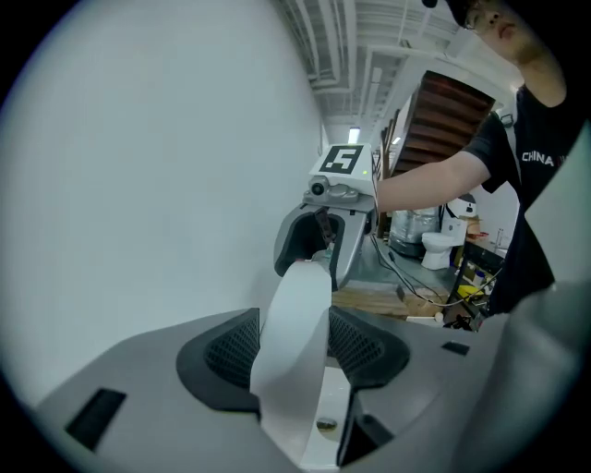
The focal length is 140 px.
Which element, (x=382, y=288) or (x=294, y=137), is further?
(x=382, y=288)

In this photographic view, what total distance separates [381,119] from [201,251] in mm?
3464

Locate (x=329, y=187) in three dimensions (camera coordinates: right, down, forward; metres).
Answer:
(0.043, -0.066, 0.170)

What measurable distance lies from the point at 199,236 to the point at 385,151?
11.499ft

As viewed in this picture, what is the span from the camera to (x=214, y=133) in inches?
11.20

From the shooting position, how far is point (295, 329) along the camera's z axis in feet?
0.280

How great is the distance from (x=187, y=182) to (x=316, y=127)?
1943mm

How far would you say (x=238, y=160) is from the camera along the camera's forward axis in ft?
1.284

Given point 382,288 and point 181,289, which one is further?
point 382,288

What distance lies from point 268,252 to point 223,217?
30.9 centimetres

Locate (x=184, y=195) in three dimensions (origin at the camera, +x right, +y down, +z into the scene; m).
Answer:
(-0.239, -0.093, 0.245)

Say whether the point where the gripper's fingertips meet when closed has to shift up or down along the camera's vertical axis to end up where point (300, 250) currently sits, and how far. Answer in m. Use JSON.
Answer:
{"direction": "up", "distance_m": 0.036}

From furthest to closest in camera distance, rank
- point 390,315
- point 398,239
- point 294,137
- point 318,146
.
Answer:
point 398,239
point 318,146
point 390,315
point 294,137

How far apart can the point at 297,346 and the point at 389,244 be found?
9.336ft

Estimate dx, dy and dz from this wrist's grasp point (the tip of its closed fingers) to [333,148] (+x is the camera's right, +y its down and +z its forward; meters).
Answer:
(0.047, -0.184, 0.067)

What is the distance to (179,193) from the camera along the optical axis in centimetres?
23.4

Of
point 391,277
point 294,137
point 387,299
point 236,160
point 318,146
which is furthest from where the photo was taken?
point 318,146

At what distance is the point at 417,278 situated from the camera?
1.327m

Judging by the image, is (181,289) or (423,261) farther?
(423,261)

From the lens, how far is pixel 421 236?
172.3 cm

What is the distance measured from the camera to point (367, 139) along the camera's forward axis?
2978 mm

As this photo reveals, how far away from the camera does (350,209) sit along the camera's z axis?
6.08 inches

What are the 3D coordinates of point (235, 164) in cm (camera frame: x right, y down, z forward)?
(-18.8, -22.8, 38.1)

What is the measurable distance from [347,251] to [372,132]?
3955mm

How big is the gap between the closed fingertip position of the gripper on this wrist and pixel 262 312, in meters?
0.605

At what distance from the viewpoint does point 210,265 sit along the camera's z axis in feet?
1.083

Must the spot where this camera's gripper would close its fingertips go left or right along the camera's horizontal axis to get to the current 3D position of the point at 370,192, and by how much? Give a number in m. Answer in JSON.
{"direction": "right", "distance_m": 0.082}
